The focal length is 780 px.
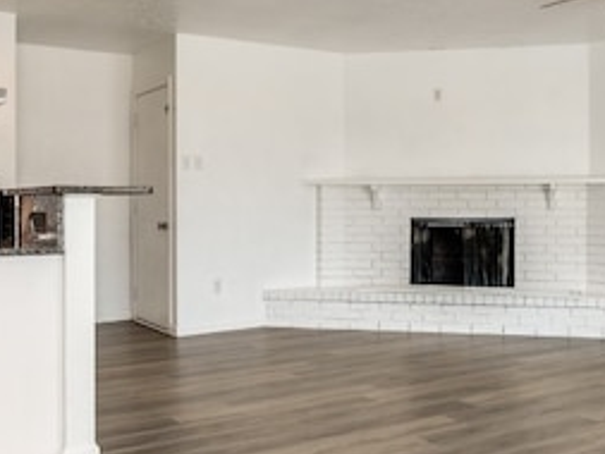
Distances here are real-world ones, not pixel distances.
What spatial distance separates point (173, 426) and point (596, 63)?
4924 millimetres

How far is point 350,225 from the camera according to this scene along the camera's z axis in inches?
288

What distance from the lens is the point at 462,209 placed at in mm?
7076

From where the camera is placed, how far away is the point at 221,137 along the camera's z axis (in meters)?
6.68

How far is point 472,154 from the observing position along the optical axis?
708 cm

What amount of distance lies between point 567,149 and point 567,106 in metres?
0.38

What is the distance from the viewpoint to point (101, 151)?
7181 mm

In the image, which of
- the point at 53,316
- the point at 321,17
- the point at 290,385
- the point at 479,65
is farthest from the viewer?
the point at 479,65

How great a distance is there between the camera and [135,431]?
150 inches

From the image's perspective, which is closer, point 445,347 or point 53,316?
point 53,316

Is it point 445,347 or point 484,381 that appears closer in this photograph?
point 484,381

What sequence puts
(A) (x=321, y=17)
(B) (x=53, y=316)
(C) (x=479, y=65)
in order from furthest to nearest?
1. (C) (x=479, y=65)
2. (A) (x=321, y=17)
3. (B) (x=53, y=316)

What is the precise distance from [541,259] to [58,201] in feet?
15.7

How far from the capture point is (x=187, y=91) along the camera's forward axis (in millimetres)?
6478

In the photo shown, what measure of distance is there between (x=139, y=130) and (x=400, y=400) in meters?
3.91

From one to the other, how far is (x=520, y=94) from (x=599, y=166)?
0.94m

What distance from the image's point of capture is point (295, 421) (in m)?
3.94

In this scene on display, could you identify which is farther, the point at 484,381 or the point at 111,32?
the point at 111,32

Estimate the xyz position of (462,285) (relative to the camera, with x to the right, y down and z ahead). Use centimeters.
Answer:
(144, 52, 693)

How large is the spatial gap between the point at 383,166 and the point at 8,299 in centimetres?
461

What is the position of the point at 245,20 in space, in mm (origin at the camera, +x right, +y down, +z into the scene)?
(-433, -1573, 5953)

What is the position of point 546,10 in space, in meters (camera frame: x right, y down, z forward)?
(1.77, -1.57, 5.64)

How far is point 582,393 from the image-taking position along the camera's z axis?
4.47 metres
